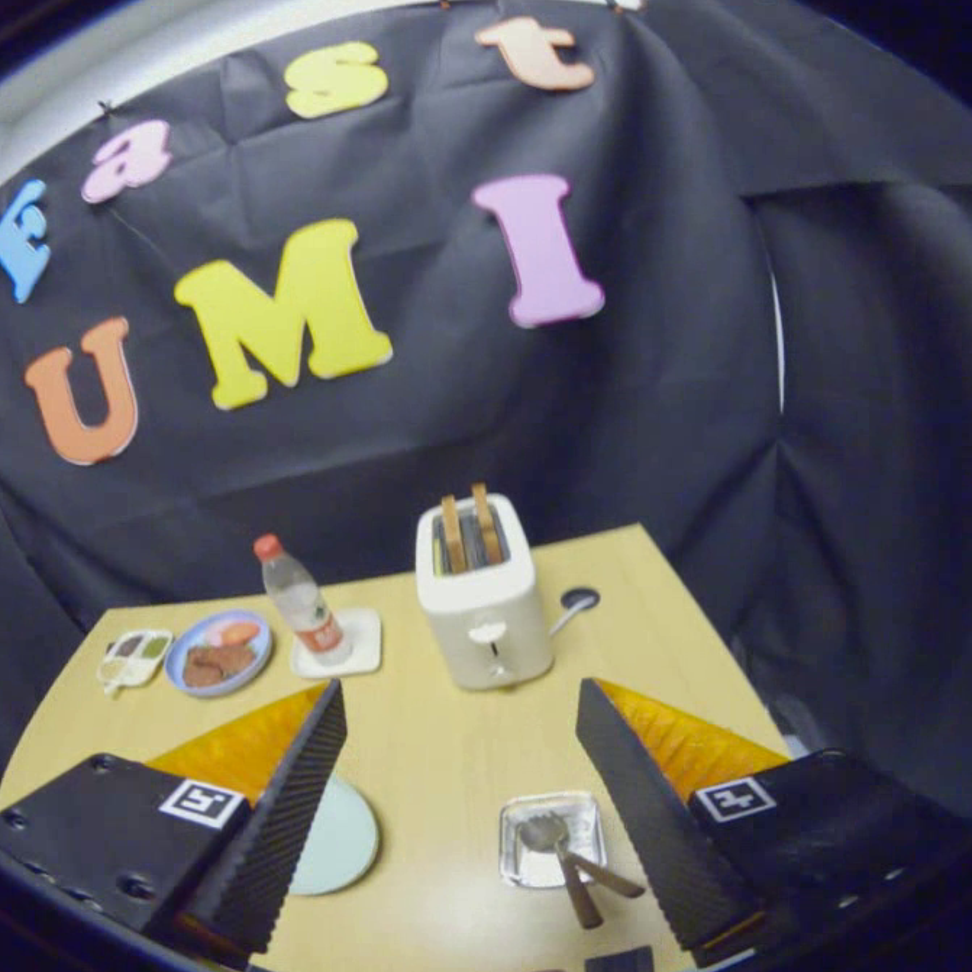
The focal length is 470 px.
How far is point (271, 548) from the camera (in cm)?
50.4
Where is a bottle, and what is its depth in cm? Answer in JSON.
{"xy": [294, 591], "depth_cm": 53.0}
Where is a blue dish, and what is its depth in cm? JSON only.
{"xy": [223, 620], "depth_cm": 69.6}
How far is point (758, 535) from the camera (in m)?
0.835
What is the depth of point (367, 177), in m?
0.610
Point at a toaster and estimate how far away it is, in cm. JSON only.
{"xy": [481, 601], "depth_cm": 43.4}
